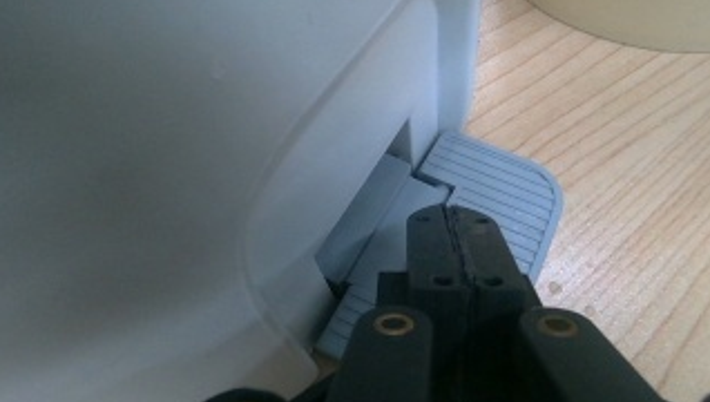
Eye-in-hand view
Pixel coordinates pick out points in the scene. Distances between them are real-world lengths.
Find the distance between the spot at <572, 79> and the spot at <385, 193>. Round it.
3 inches
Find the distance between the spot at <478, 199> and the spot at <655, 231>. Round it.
2 inches
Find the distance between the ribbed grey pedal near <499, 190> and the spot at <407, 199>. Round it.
1 inch
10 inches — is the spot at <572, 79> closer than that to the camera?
Yes
